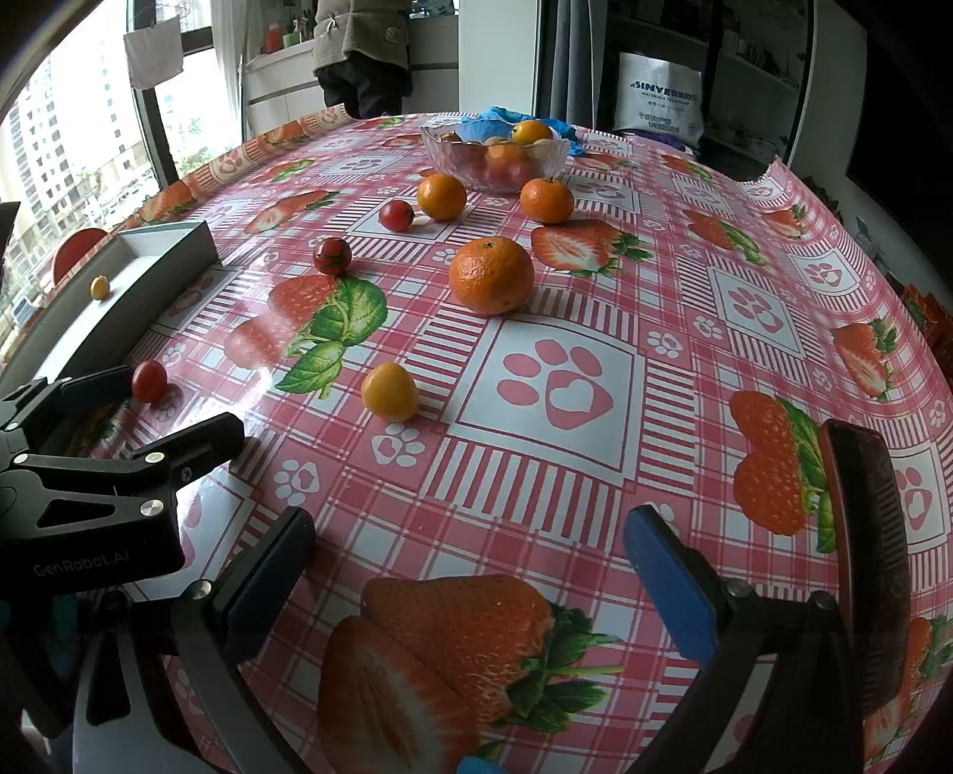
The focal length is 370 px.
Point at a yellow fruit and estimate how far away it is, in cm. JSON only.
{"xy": [388, 390], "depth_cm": 12.7}
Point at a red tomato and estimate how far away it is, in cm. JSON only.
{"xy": [153, 372], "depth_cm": 13.9}
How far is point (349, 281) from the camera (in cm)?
19.3
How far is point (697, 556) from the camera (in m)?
0.074
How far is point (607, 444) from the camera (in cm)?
13.1
